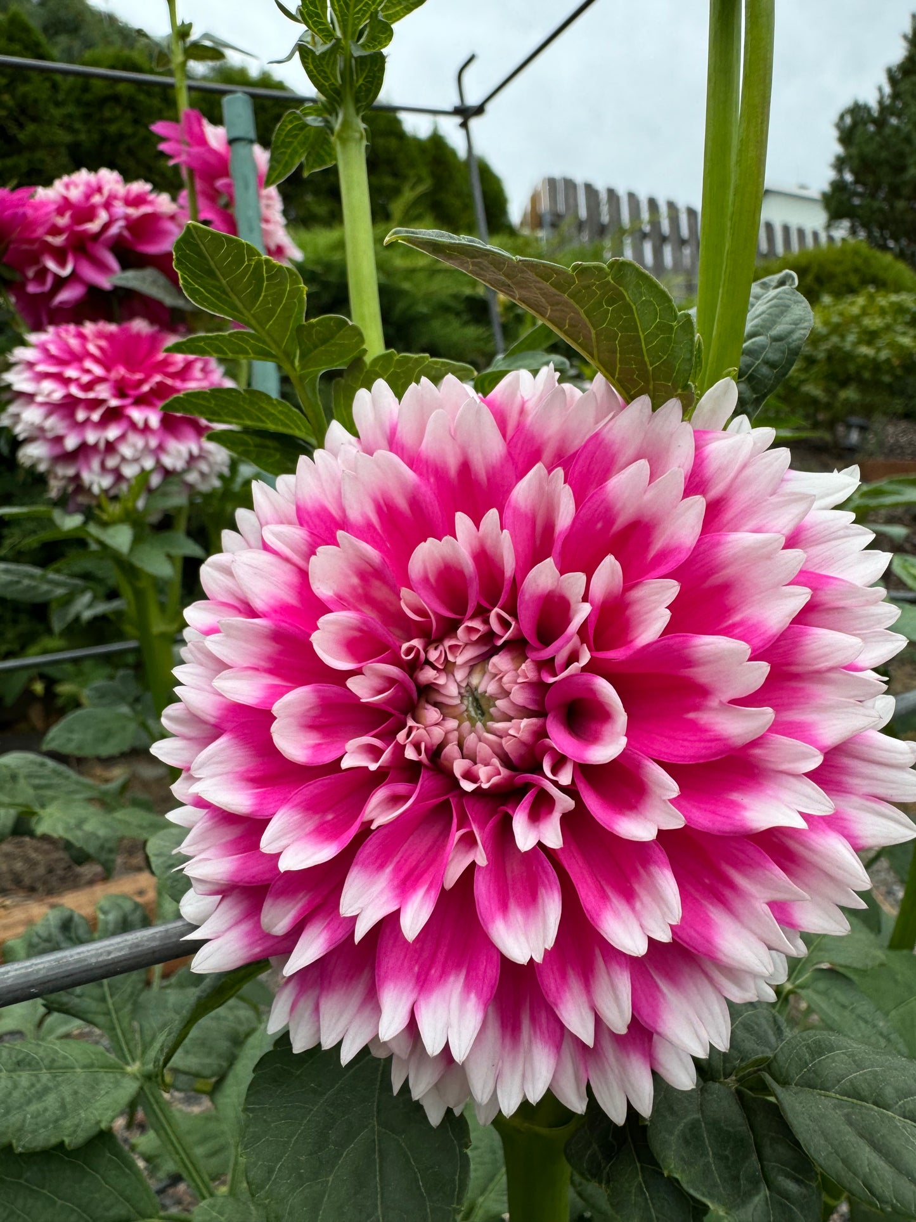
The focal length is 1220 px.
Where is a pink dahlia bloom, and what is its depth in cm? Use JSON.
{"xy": [217, 180], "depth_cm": 82.4}
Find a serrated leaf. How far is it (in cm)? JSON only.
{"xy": [587, 312], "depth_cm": 36.4}
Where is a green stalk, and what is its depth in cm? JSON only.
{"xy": [358, 227], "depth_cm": 47.6}
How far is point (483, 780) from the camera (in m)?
0.361
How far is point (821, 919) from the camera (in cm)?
34.6
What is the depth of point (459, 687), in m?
0.380
